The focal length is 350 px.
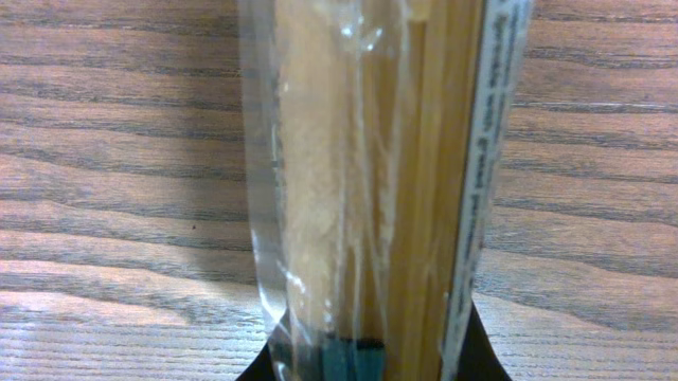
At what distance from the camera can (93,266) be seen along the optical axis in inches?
4.36

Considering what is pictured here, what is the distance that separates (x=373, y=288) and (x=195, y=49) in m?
0.081

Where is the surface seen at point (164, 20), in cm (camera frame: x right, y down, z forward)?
(-4.9, -4.7, 9.4)

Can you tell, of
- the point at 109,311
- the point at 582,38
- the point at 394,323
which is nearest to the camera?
the point at 394,323

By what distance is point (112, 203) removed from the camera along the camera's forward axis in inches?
4.17

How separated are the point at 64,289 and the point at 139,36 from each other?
8.6 centimetres

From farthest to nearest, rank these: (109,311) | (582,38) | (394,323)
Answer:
(109,311), (582,38), (394,323)

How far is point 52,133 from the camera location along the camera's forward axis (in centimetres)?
10.1

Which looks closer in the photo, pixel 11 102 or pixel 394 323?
pixel 394 323

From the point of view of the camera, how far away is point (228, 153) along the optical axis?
0.102 metres

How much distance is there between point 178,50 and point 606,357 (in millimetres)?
170

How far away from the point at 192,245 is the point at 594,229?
127 mm

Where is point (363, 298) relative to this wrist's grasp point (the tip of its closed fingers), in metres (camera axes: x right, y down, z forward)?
(0.005, -0.015, -0.034)

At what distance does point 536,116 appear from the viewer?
0.325 feet

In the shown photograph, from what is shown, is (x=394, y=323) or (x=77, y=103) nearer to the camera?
(x=394, y=323)

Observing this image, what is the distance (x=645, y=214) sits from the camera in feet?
0.347

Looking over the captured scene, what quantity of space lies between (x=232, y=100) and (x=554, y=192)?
10.0 centimetres

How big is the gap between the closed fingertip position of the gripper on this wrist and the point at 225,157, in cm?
5.6

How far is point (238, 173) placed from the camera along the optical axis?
103 millimetres

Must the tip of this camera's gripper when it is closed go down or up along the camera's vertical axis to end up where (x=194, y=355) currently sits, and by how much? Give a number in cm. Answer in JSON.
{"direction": "down", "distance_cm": 2.3}

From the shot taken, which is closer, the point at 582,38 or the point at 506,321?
the point at 582,38

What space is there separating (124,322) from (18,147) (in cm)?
6.3

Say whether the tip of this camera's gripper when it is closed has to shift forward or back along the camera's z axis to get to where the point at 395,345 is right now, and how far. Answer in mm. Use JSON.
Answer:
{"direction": "back", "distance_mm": 38}

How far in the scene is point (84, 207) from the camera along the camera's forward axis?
10.6 cm

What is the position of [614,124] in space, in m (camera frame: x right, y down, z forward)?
(0.080, -0.020, 0.099)

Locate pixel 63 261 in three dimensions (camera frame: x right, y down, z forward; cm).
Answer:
(-9.1, 2.3, 11.0)

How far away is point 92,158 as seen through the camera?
10.3 cm
